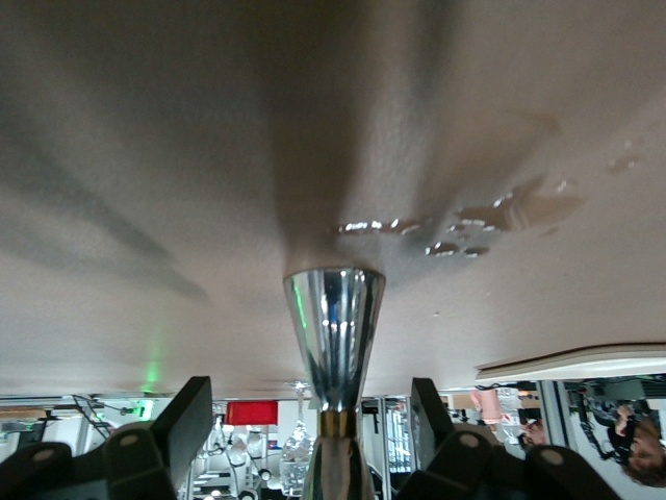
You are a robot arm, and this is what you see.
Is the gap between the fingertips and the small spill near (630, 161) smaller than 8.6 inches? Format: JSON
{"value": true}
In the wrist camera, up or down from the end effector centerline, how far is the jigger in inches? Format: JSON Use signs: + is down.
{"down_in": -1.9}
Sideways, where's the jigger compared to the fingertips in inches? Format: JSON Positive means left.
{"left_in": -0.4}
